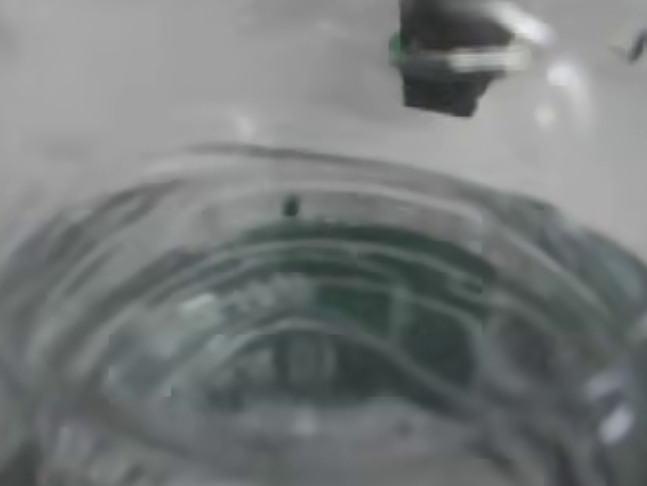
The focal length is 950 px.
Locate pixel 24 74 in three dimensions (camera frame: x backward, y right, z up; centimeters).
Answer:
(-32.6, -10.4, 5.8)

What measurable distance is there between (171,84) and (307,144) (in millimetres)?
60

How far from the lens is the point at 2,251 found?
0.824ft

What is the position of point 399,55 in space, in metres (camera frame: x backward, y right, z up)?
(-0.349, 0.028, 0.069)

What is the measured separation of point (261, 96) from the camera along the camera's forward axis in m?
0.322

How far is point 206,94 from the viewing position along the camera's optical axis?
321 mm

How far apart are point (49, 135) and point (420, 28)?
15.1 centimetres

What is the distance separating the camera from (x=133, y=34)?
13.94 inches

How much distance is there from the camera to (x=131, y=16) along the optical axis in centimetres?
36.6

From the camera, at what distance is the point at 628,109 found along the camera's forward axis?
32.7 cm

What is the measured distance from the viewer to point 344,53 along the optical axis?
34.8 centimetres

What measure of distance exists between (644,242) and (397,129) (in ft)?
0.275

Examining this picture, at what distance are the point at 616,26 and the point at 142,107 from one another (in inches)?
7.63

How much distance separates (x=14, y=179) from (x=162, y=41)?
97mm

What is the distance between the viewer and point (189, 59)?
0.340 meters

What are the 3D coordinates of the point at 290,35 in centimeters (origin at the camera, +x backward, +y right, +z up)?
(-35.8, -1.3, 7.9)

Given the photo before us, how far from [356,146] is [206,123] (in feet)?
0.163

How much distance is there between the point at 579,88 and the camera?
33.7cm
